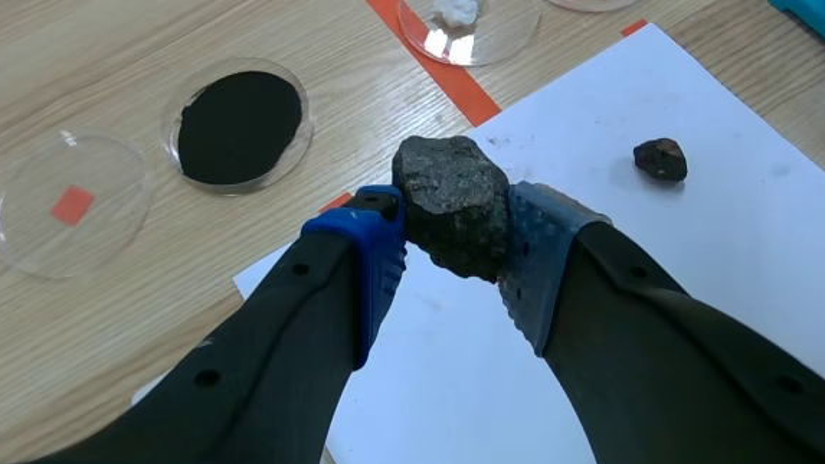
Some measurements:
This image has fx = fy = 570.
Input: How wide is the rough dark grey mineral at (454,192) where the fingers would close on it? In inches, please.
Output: 1.0 inches
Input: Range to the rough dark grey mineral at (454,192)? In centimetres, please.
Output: 14.2 centimetres
